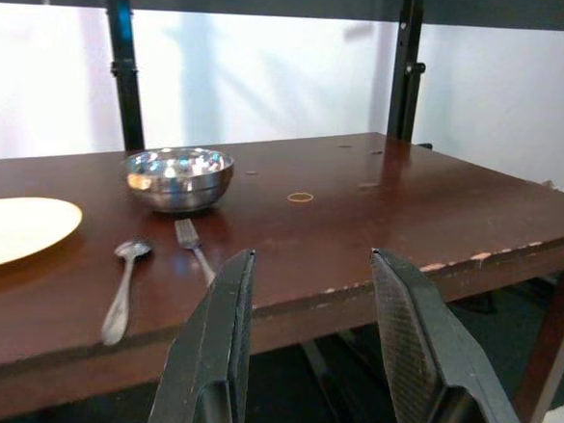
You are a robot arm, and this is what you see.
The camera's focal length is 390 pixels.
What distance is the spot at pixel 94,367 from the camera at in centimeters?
about 31.7 centimetres
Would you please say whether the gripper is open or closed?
Open
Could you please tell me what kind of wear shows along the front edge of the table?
Chipped, pale patches
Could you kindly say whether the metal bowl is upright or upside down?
The metal bowl is upright.
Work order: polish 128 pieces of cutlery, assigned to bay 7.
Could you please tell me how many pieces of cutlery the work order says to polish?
The work order says to polish 128 pieces of cutlery.
